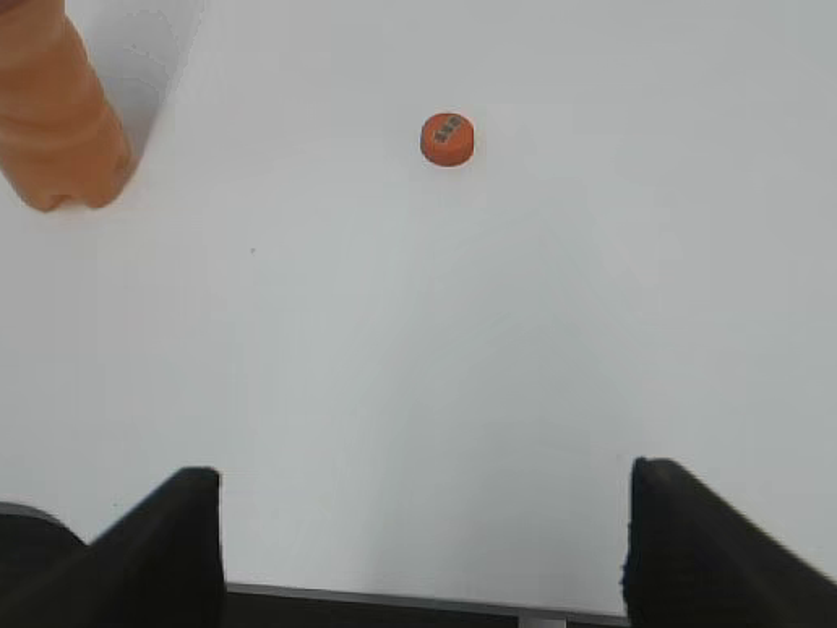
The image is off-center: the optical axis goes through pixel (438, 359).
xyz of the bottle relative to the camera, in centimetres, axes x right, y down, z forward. (-17.2, -12.3, 32.5)
